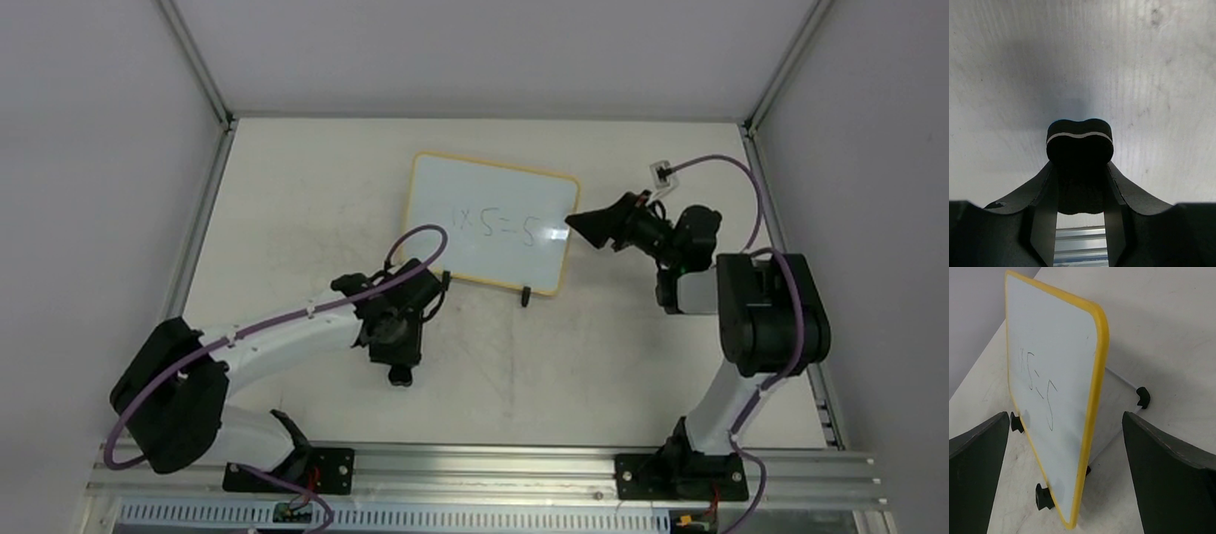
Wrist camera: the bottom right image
How far is the whiteboard near (1047, 351) from the end effector fingertips? Answer in cm. A rough figure will do. Reply in plain English.
approx 9 centimetres

